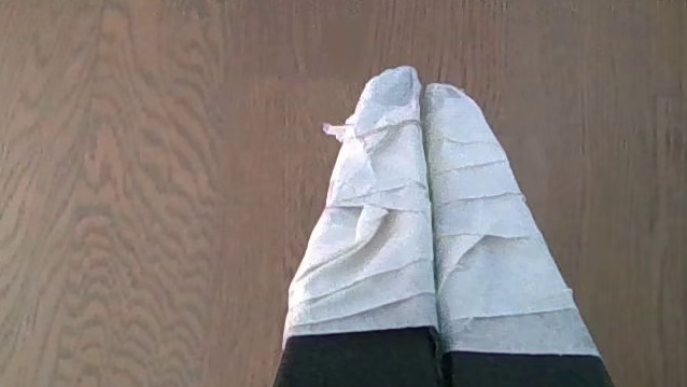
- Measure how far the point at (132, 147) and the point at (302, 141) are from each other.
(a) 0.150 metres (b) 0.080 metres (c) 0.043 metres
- (a)
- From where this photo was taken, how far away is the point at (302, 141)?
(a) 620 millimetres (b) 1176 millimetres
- (a)
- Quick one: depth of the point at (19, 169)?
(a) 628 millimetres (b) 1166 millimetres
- (a)
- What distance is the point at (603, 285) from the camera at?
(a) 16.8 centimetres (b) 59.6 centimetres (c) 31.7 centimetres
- (b)
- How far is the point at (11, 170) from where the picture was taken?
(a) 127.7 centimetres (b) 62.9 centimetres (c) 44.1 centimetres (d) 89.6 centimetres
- (b)
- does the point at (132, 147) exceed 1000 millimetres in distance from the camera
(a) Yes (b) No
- (b)
